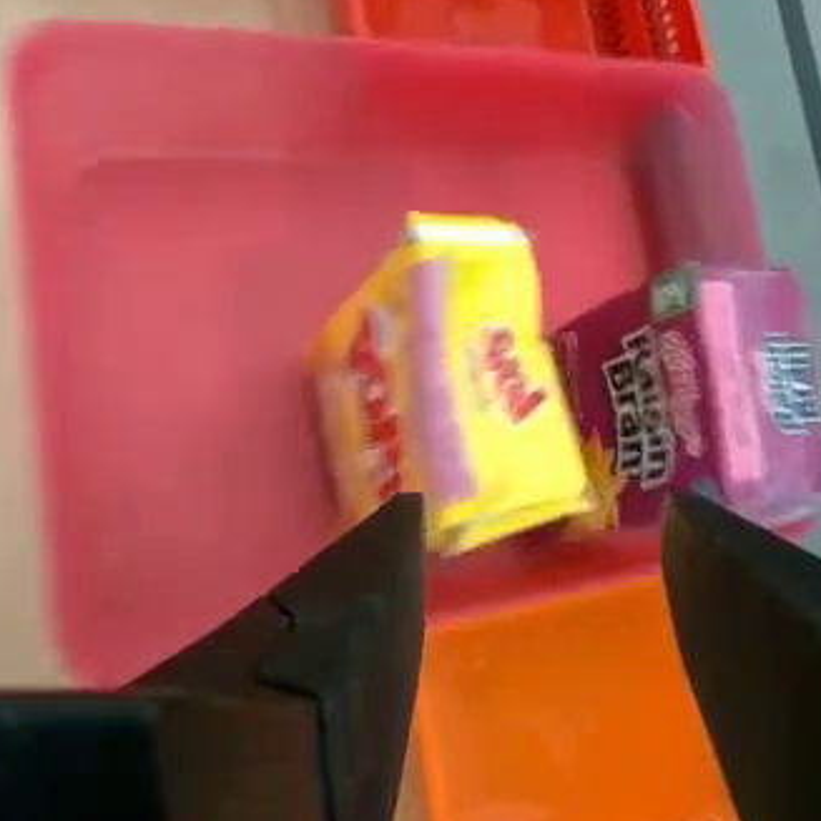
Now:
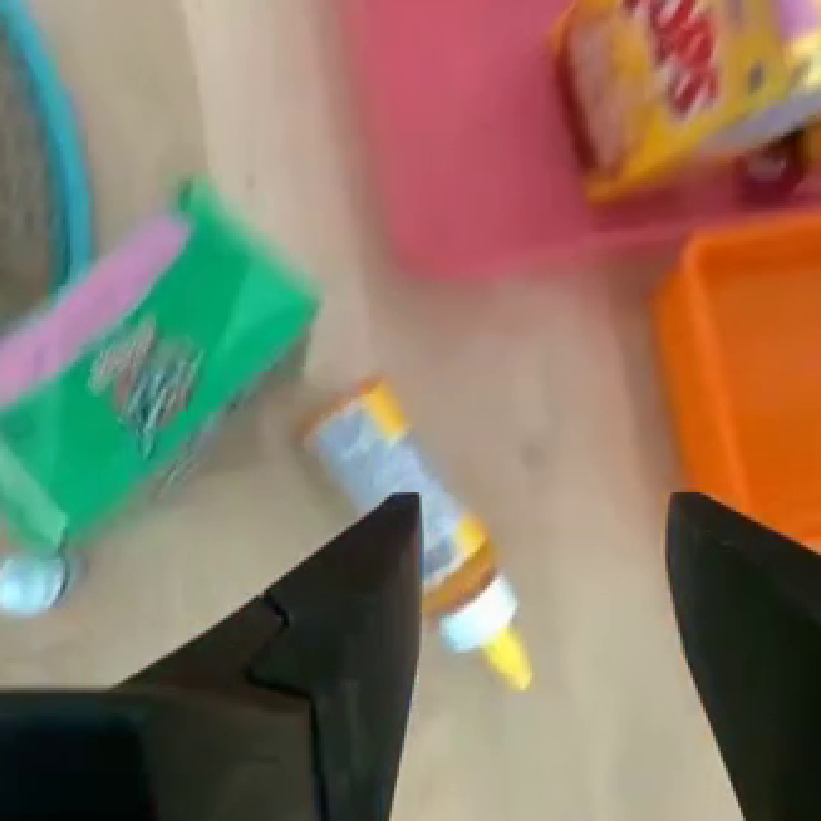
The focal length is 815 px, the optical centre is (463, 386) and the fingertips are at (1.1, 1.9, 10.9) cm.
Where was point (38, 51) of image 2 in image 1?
out of view
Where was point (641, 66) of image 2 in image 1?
[355, 436]
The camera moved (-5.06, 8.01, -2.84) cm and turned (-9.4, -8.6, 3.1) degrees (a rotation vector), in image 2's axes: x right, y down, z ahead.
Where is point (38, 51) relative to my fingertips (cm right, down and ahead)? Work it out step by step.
Match in image 1: out of view, so can't triangulate
Estimated depth: about 27.5 cm
Right of the camera: about -14.5 cm
Down from the camera: about -11.4 cm
From the fingertips = (right, down, depth) - fingertips = (-14.5, -11.4, 27.5) - (1.1, 1.9, 10.9) = (-15.6, -13.3, 16.6) cm
Would the fingertips close on that exact spot? no
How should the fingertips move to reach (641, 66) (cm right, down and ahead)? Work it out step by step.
Match in image 1: (355, 436)
Lens distortion: small
Without the rotation = (355, 436) rotated by (9.4, 8.6, -3.1) degrees = (477, 304)
Parallax in y = 304 - 66 = 238 px
Pixels from centre = 304 - 386 = -82 px
Depth = (focal length * move down - pixels from centre * move ahead) / parallax = (815 * 8.01 - (-82) * (-2.84)) / 238 = (6528.15 - 232.88) / 238 = 6295.27 / 238 = 26.5 cm
Right of the camera = (x - centre x) * depth / focal length = (641 - 463) * 26.5 / 815 = 5.8 cm
Down from the camera = (y - centre y) * depth / focal length = (66 - 386) * 26.5 / 815 = -10.4 cm
From the fingertips = (right, down, depth) - fingertips = (5.8, -10.4, 26.5) - (1.1, 1.9, 10.9) = (4.7, -12.3, 15.6) cm
Would the fingertips close on that exact spot? no
